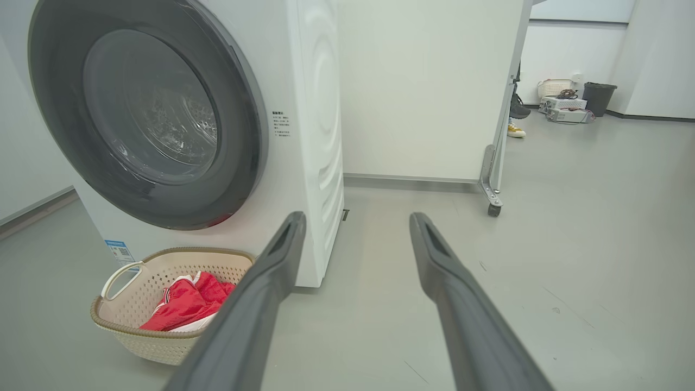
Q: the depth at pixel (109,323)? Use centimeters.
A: Around 48.1 cm.
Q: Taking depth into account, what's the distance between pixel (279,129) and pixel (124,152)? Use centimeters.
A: About 37.4 cm.
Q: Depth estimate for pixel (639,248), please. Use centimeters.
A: 83.0 cm.
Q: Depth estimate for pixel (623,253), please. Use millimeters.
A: Depth: 811 mm.
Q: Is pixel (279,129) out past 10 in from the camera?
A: yes
